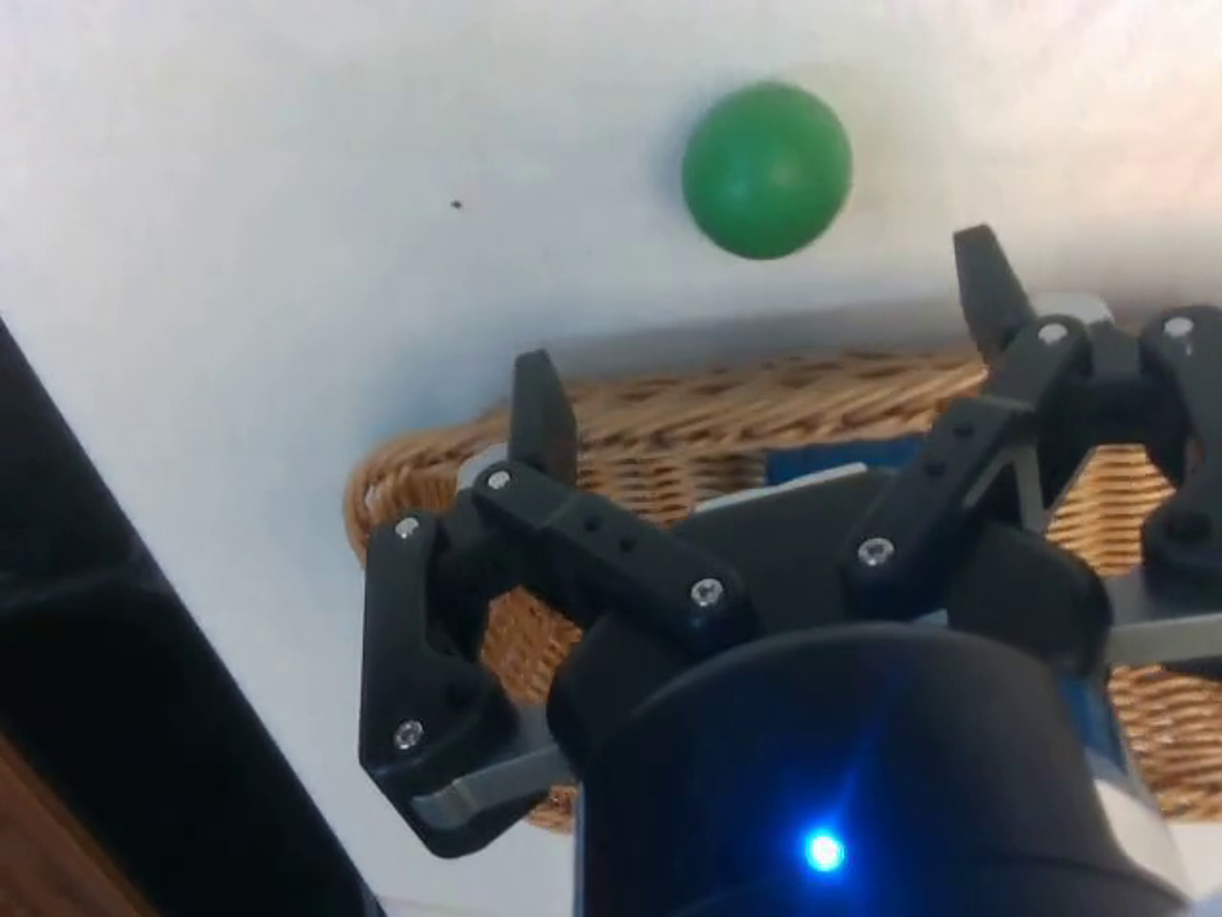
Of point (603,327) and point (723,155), point (603,327) is lower.
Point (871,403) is 59 mm above the table.
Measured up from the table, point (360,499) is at 62 mm.
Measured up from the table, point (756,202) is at 36 mm.
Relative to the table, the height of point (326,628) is 0 mm.
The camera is 301 mm above the table.
